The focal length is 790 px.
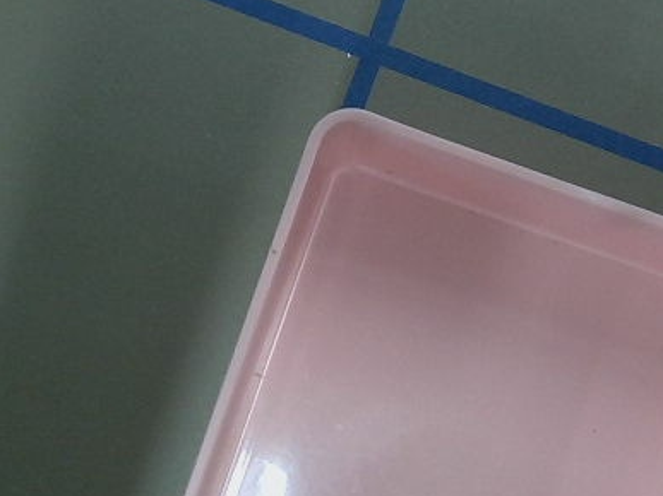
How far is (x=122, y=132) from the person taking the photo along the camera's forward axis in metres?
0.36

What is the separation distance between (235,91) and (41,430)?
0.18 m

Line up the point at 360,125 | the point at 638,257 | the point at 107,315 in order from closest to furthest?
the point at 360,125 < the point at 638,257 < the point at 107,315

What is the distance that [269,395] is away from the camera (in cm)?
36.7

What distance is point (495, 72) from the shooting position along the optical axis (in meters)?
0.36

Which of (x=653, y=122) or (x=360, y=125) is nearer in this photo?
(x=360, y=125)

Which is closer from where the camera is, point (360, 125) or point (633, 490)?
point (360, 125)

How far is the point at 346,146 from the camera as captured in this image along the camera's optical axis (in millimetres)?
306

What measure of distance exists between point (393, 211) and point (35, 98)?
0.17 m

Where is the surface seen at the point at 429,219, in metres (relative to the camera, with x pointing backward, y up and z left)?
(-0.364, 0.013, -0.045)

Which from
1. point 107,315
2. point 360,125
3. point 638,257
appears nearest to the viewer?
point 360,125

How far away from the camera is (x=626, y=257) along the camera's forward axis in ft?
1.16

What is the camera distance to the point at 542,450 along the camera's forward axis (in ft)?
1.21

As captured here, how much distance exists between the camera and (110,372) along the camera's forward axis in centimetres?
36.7

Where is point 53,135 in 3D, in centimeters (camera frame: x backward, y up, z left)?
(-36.4, 5.1, 12.6)

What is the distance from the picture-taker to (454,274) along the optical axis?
365 mm

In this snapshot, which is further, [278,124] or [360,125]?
[278,124]

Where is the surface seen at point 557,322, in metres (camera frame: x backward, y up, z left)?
(-0.366, -0.035, -0.105)

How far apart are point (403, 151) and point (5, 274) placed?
0.20 meters

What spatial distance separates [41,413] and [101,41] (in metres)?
0.17

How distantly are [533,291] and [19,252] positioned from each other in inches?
9.30

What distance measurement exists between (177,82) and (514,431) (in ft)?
0.73

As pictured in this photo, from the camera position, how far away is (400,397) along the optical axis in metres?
0.37
